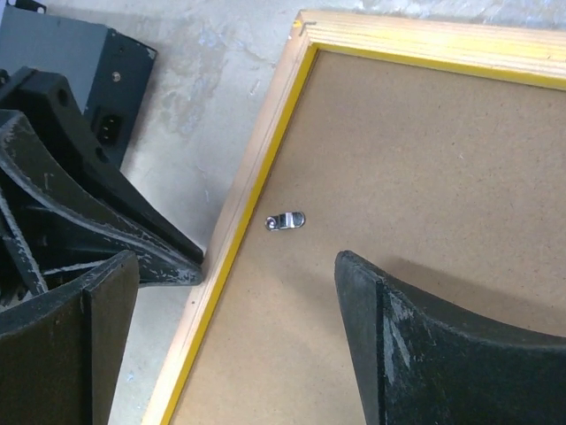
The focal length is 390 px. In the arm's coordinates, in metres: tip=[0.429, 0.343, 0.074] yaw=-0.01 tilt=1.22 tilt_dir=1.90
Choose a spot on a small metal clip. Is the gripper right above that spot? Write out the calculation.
Small metal clip: pixel (289, 220)
Spot straight below the gripper: (316, 265)
Gap right in the image ≈ -0.012 m
Gap up in the image ≈ 0.024 m
Image right, in the arm's axes = (cos(yaw), sin(yaw)) = (cos(-0.01), sin(-0.01)) = (1.000, -0.010)
Image up, in the arm's axes = (-sin(yaw), cos(yaw)) = (0.010, 1.000)
Move = gap right × image right + gap up × image up = -0.012 × (1.000, -0.010) + 0.024 × (0.010, 1.000) = (-0.012, 0.024) m
Goal = tip + move = (0.429, 0.343) + (-0.012, 0.024) = (0.417, 0.367) m
Distance to move = √((-0.012)² + 0.024²) = 0.027 m
Lined up (within 0.02 m)? 0.027 ≥ 0.02, so no
